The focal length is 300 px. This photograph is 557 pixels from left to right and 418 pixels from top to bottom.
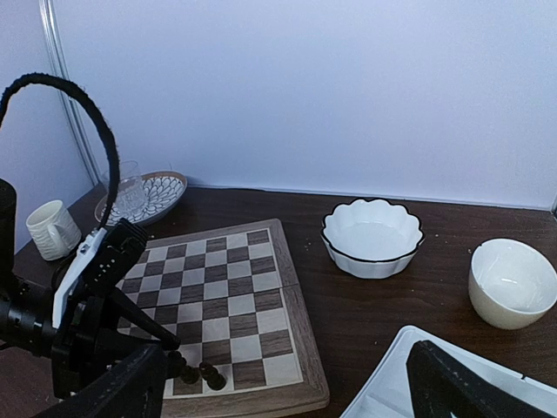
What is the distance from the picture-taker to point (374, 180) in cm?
53.9

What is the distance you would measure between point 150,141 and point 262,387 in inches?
23.48

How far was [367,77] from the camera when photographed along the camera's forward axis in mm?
446

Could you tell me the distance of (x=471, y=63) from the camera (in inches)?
14.73

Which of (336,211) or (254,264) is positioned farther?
(336,211)

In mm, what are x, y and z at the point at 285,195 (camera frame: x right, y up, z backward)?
(4, 22, -564)

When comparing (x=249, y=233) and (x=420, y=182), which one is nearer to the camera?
(x=249, y=233)

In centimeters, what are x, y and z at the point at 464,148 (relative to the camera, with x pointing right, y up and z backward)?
(32.3, 10.4, -45.1)

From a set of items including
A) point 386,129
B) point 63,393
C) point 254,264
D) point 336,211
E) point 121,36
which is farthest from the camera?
point 121,36

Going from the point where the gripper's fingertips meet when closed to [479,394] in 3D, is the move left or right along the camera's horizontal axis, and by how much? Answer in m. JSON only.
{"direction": "right", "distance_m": 0.048}

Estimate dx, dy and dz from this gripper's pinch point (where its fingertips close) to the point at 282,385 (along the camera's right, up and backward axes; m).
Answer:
(-0.002, -0.107, -0.143)

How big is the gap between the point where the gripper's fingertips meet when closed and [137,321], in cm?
17.7

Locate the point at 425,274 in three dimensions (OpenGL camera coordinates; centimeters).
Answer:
(18.9, -9.0, -35.4)

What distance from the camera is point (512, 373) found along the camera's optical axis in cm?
18.1

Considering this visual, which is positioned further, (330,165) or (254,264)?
(330,165)

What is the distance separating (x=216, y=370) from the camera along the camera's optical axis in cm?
22.9

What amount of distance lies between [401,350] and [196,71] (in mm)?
564

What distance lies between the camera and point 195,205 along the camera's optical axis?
0.569 meters

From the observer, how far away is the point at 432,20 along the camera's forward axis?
0.361 m

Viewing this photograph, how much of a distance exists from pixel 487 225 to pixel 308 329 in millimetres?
357

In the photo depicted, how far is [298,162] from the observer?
1.854 feet

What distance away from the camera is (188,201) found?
585 millimetres

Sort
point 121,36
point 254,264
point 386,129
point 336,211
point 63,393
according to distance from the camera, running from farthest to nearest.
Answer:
point 121,36 > point 386,129 > point 336,211 > point 254,264 > point 63,393

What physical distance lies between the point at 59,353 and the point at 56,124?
754 mm

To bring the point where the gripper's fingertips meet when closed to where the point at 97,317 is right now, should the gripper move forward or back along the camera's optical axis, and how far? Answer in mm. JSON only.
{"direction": "forward", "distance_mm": 86}

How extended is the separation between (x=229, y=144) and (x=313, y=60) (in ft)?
0.785

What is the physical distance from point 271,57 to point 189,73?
0.571 ft
